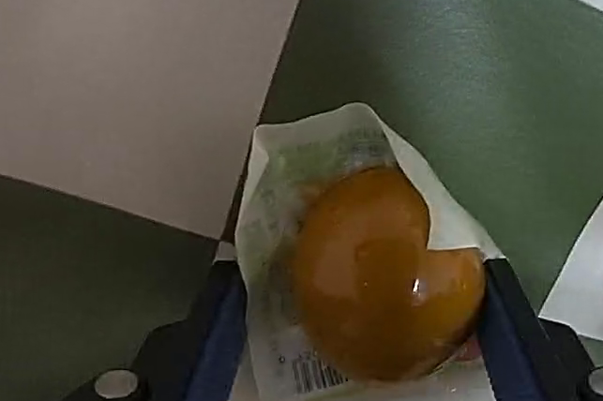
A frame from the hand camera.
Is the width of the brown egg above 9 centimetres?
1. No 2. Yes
1. No
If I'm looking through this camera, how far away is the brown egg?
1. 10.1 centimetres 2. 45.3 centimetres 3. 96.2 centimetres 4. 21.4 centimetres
1. 10.1 centimetres
